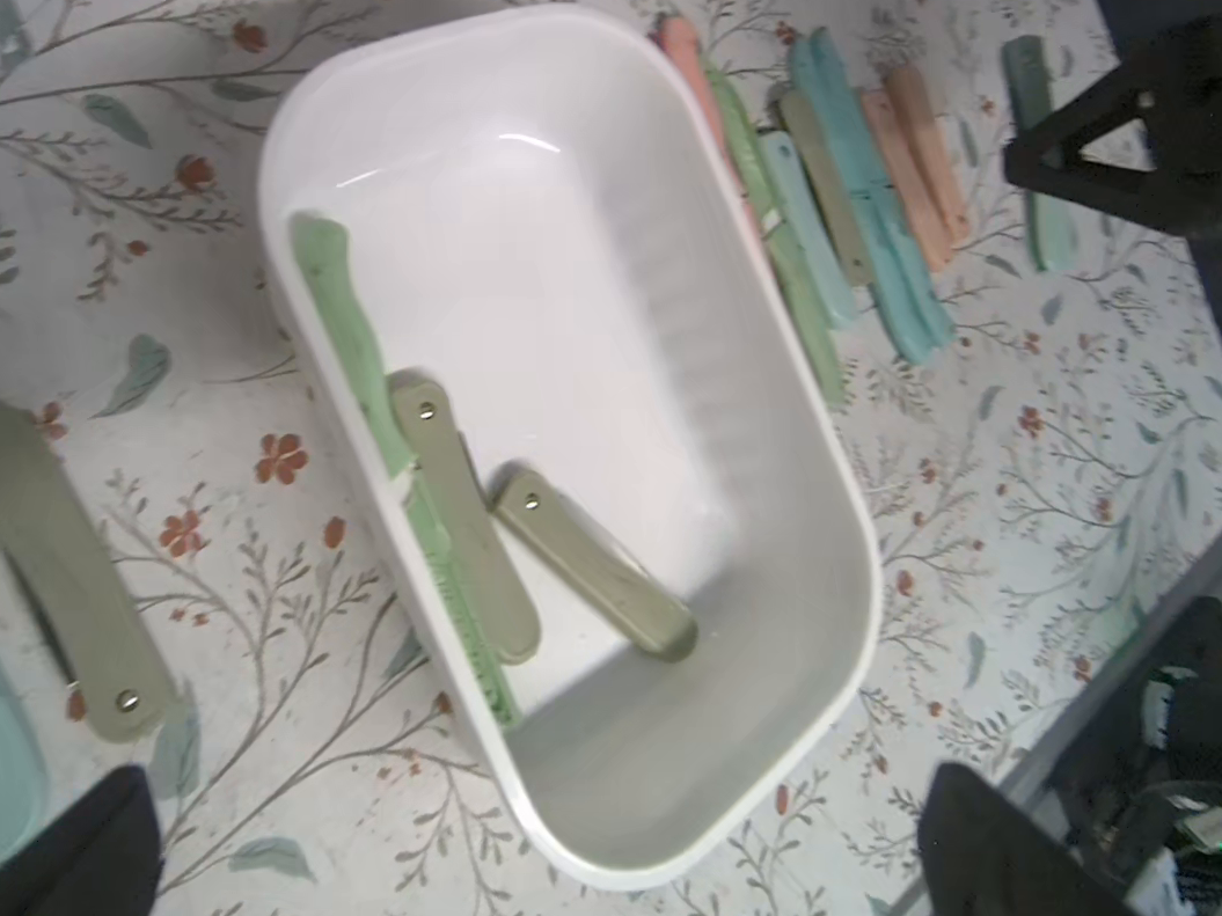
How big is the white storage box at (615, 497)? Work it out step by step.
Actual size ≈ 24.6 cm
Edge pixels: (414, 33), (750, 806)
Size in pixels = sqrt((750 - 414)^2 + (806 - 33)^2) = 843 px
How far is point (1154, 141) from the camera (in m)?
0.277
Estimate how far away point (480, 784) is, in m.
0.271
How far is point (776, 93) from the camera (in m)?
0.403
